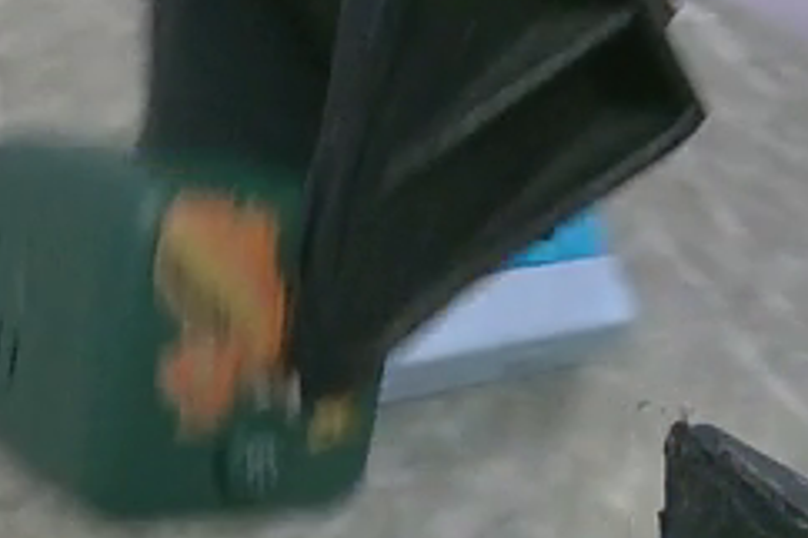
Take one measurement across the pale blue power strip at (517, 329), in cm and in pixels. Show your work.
Real size ≈ 9.3 cm
Edge pixels: (410, 399), (620, 263)
Size in pixels = √((620 − 410)² + (399 − 263)²) = 250 px
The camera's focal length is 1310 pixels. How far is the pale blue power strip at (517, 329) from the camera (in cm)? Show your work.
Depth = focal length × real size / size in pixels = 1310 × 9.3 / 250 = 48.7 cm
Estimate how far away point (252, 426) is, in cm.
20.9
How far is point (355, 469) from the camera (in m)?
0.226
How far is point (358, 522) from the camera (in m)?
0.435
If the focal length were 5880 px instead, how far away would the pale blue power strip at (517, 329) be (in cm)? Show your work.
Depth = focal length × real size / size in pixels = 5880 × 9.3 / 250 = 218.7 cm
